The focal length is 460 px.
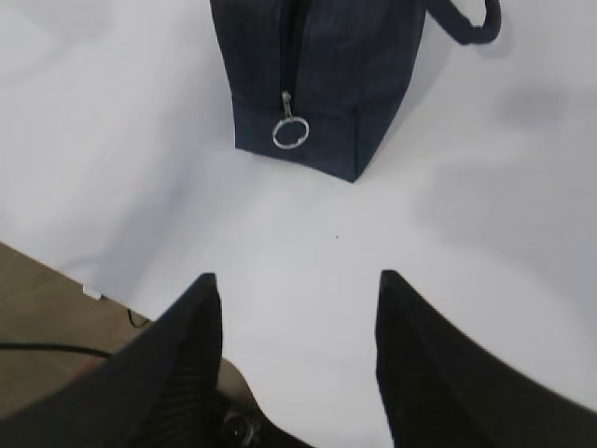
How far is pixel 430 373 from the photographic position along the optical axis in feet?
0.256

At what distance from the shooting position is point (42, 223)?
0.462 metres

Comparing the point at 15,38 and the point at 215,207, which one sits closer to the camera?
the point at 215,207

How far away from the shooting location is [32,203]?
47.5 centimetres

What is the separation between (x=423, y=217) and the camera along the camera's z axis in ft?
1.290

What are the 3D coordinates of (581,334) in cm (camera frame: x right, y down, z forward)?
(20.5, 9.3, 33.6)

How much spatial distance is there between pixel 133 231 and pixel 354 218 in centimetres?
21.1

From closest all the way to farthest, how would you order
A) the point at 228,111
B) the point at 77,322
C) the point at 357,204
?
the point at 357,204 < the point at 228,111 < the point at 77,322

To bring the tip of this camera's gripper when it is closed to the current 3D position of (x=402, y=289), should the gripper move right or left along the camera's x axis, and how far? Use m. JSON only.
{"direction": "right", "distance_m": 0.025}

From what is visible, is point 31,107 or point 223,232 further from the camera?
point 31,107

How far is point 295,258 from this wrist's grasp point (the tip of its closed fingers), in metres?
0.278

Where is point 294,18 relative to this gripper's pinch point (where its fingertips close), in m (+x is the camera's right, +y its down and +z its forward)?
(-0.003, -0.143, 0.165)

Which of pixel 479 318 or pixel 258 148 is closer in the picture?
pixel 479 318

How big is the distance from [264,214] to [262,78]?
0.136 meters

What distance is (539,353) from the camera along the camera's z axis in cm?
33.6

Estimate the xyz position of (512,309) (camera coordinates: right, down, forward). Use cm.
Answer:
(16.1, 7.8, 35.1)

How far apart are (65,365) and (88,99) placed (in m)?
1.004

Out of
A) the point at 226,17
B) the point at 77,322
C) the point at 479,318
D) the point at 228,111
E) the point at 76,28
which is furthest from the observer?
the point at 77,322

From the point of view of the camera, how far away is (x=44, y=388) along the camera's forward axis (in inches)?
49.03

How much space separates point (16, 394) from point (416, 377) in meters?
1.494

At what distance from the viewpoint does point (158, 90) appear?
19.87 inches

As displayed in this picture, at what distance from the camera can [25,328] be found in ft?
4.368

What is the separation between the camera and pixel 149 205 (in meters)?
0.447

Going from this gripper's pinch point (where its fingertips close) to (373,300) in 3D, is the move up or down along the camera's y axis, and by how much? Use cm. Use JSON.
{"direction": "down", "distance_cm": 5.0}

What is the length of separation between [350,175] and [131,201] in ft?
0.714

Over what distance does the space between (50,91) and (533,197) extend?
519mm

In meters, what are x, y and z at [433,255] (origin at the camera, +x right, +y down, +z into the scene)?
(0.109, 0.040, 0.378)
